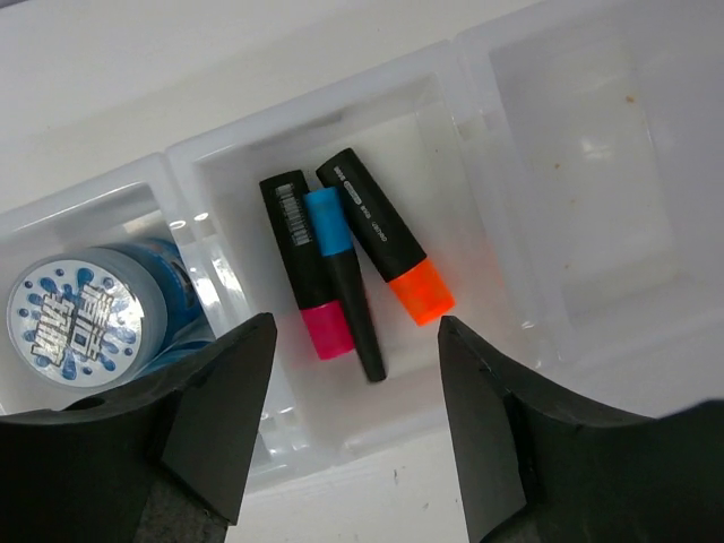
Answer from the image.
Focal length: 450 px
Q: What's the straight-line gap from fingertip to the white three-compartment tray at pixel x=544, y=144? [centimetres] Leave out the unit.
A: 16.7
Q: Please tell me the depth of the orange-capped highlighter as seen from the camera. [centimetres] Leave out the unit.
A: 24.0
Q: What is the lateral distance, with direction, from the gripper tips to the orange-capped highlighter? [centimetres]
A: right by 1.1
